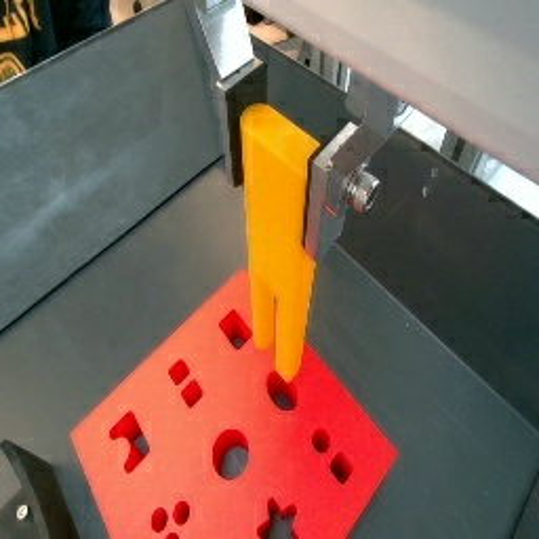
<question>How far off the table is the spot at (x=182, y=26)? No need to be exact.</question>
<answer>Its height is 12 cm.</answer>
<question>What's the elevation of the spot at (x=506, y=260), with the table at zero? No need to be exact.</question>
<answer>It's 12 cm up.</answer>
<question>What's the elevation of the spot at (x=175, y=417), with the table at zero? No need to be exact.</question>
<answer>Its height is 5 cm.</answer>
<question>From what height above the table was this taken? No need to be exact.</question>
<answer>It's 38 cm up.</answer>
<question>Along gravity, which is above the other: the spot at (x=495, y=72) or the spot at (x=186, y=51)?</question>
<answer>It's the spot at (x=495, y=72).</answer>
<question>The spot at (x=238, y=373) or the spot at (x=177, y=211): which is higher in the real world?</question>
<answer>The spot at (x=238, y=373) is higher.</answer>
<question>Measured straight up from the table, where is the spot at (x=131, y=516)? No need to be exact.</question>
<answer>Its height is 5 cm.</answer>
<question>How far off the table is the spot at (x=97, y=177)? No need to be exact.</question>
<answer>It's 5 cm up.</answer>
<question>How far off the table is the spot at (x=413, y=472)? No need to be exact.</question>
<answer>It's 0 cm up.</answer>
